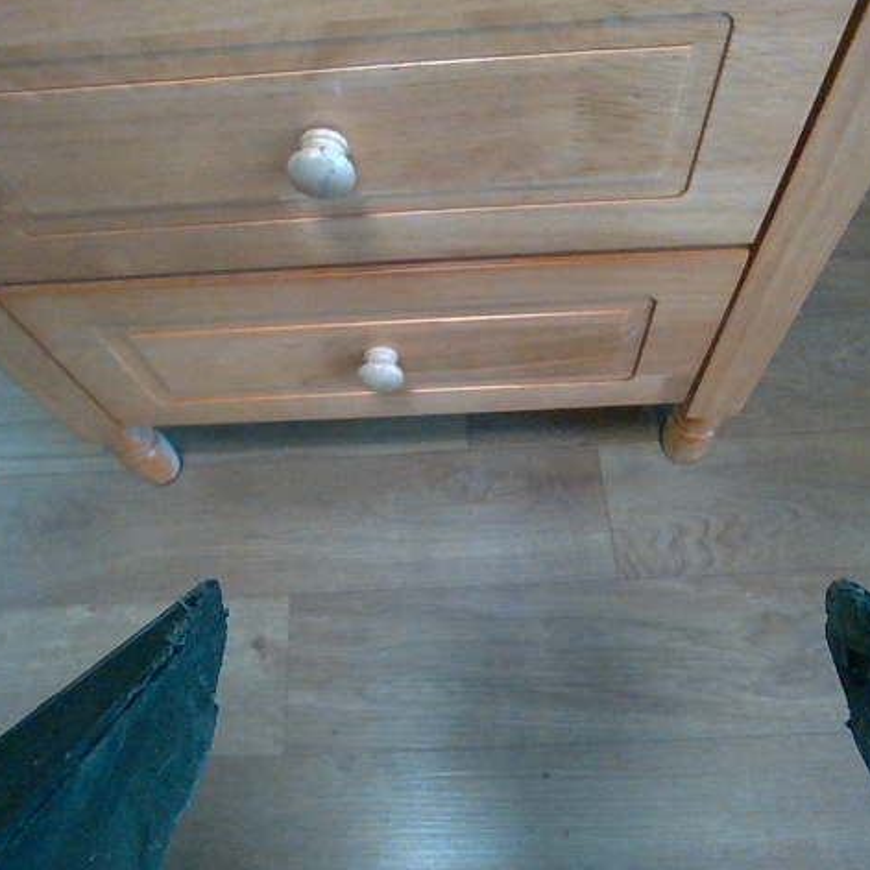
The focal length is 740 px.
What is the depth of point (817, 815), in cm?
45.5
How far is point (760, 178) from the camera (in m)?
0.30
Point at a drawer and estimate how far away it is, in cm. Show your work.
Location: (555, 333)
Edges: (53, 357), (718, 325)
Span in pixels = √((718 - 53)² + (357 - 325)²) = 666 px
Real span ≈ 36.9 cm
Depth = focal length · real span / span in pixels = 740 · 36.9 / 666 = 41.0 cm
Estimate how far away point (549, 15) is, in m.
0.24
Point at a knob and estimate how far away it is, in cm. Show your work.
Location: (322, 169)
Edges: (321, 130), (321, 198)
Span in pixels = 198 - 130 = 68 px
Real span ≈ 2.5 cm
Depth = focal length · real span / span in pixels = 740 · 2.5 / 68 = 27.2 cm
